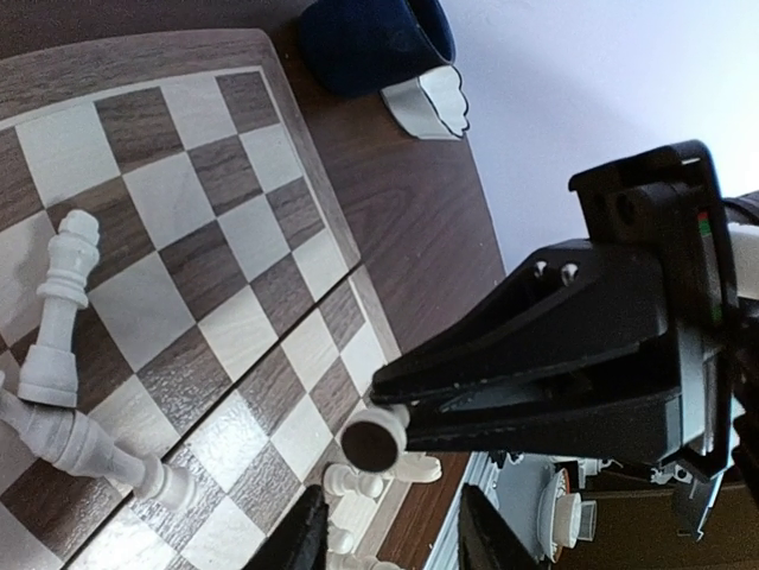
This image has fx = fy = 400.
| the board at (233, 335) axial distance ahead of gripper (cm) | 6.4 |
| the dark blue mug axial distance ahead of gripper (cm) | 20.1 |
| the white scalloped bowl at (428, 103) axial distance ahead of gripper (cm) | 28.6 |
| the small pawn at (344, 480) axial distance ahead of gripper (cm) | 6.0 |
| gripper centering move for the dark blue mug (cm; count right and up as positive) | [-2.1, +13.9] |
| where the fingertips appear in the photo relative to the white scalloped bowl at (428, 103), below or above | below |
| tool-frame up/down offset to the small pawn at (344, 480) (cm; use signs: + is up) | -6.5 |
